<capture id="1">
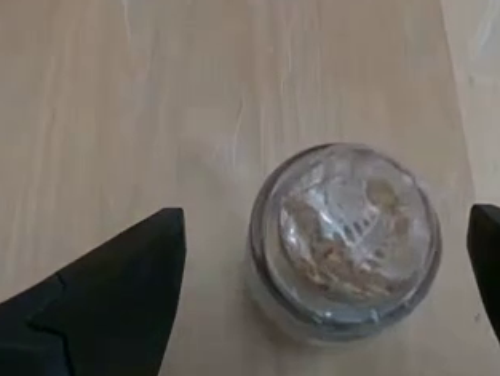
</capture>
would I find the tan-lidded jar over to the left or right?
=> right
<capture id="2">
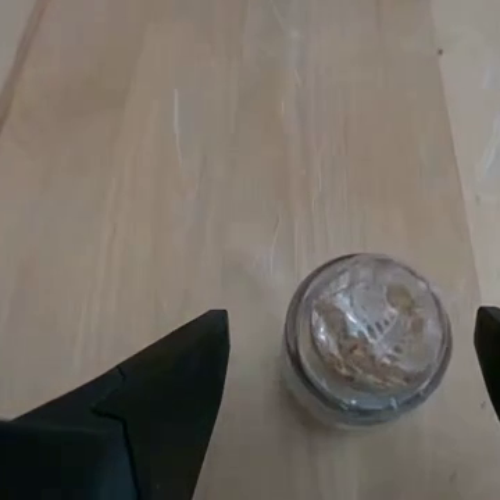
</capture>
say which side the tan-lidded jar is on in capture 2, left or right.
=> right
